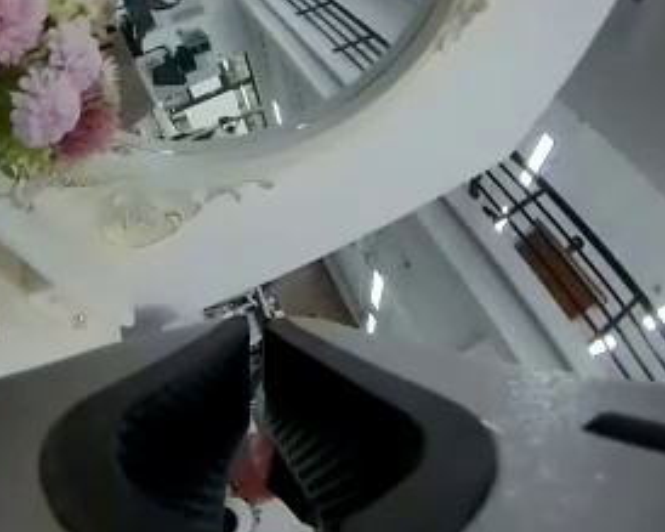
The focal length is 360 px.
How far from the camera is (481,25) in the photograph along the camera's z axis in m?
0.494

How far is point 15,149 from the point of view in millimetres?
140

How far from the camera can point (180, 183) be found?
1.622 ft

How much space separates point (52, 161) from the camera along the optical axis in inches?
6.26

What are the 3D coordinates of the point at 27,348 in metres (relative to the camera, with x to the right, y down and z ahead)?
(-0.385, 0.139, 0.400)

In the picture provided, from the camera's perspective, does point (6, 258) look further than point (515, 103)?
No

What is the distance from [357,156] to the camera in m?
0.664

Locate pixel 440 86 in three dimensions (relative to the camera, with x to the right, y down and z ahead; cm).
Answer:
(20.1, -29.9, 59.3)

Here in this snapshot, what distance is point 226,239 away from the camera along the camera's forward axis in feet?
2.333

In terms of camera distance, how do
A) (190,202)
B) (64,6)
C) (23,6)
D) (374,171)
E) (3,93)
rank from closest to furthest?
(23,6), (3,93), (64,6), (190,202), (374,171)

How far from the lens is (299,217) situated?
78.5 cm

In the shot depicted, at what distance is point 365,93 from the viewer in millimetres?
534

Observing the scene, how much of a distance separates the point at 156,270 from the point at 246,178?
0.993ft

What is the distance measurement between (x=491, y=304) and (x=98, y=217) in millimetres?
2744

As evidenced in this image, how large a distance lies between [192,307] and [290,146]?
65.3cm

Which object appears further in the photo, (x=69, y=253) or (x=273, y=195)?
(x=273, y=195)

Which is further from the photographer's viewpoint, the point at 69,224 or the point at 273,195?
the point at 273,195

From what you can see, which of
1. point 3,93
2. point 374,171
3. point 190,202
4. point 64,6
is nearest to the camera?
point 3,93

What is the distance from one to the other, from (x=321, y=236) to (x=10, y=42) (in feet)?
2.831

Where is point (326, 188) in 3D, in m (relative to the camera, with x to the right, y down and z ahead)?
(-0.009, -0.150, 0.719)

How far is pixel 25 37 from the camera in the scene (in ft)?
0.353

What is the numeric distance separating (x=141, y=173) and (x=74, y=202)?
110 mm

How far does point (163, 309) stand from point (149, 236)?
1.389 ft
